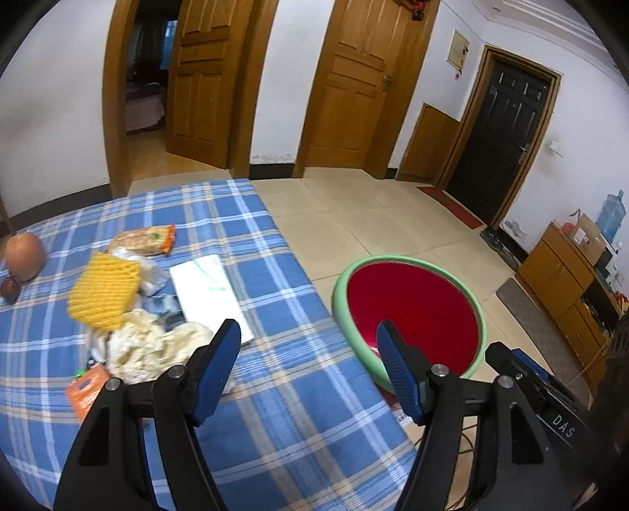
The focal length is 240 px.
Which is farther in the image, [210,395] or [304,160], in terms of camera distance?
[304,160]

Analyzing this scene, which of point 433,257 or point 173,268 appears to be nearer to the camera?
point 173,268

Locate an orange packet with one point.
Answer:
[84,393]

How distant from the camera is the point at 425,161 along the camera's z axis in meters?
2.29

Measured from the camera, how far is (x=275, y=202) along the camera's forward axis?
4.828ft

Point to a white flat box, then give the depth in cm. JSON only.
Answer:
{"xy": [208, 295], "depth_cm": 19.7}

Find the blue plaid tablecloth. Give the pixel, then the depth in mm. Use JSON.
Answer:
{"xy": [283, 393], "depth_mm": 182}

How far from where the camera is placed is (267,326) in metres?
0.23

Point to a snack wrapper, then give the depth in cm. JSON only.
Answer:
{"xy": [145, 239], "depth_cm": 24.3}

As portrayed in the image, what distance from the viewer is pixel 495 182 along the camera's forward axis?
1.98 meters

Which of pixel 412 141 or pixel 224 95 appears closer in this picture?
pixel 224 95

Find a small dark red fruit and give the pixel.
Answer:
(10,289)

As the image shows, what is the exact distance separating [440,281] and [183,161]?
2.06 m

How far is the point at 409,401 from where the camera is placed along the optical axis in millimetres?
69

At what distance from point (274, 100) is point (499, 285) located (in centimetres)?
199.2

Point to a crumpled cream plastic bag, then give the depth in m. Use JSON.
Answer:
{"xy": [153, 346], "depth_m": 0.147}

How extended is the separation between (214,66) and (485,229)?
2.77m

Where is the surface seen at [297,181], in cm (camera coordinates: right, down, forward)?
(-10.7, -59.3, 175.5)

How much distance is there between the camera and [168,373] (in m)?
0.07

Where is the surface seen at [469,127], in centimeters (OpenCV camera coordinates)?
(182.8, -152.6, 203.6)

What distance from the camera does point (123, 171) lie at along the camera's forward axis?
1.13 m

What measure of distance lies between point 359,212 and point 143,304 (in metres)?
1.54

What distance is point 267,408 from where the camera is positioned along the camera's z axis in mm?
169
